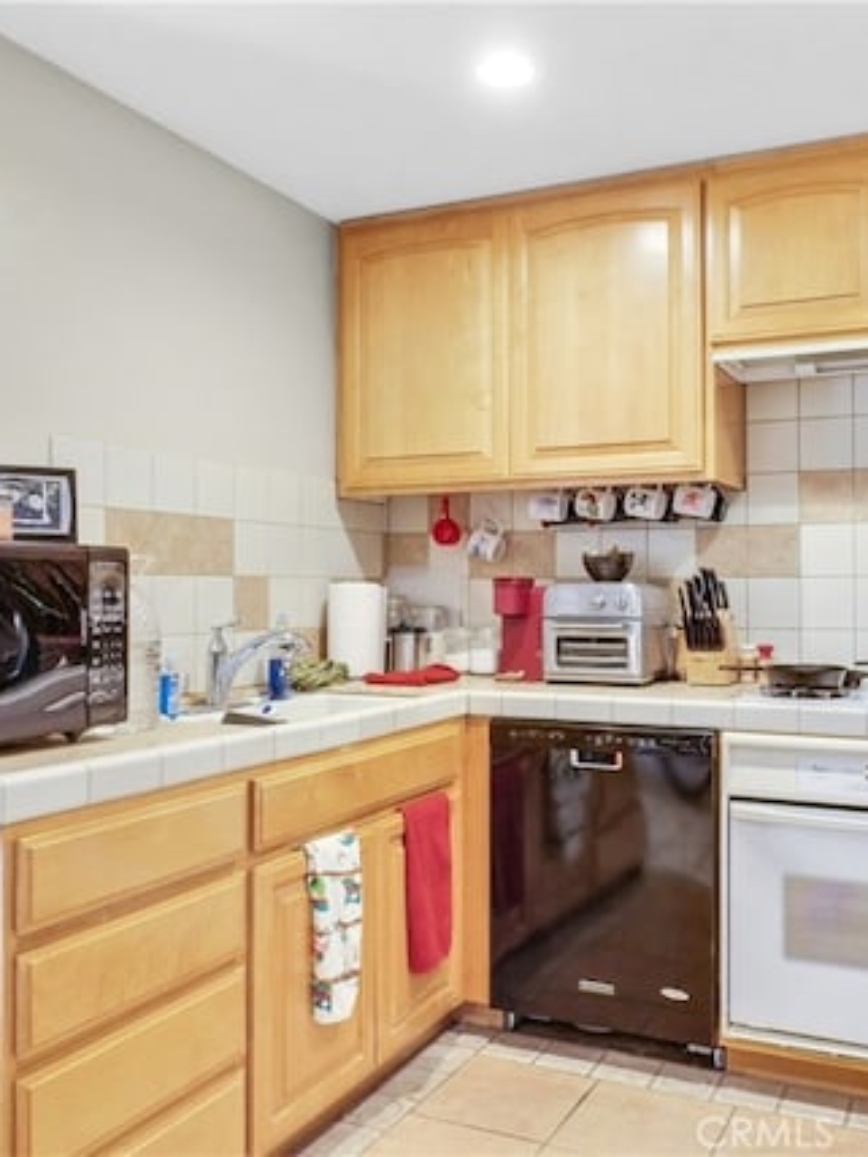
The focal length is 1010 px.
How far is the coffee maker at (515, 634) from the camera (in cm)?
293.6
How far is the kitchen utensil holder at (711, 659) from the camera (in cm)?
276.8
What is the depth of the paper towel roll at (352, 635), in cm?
296.3
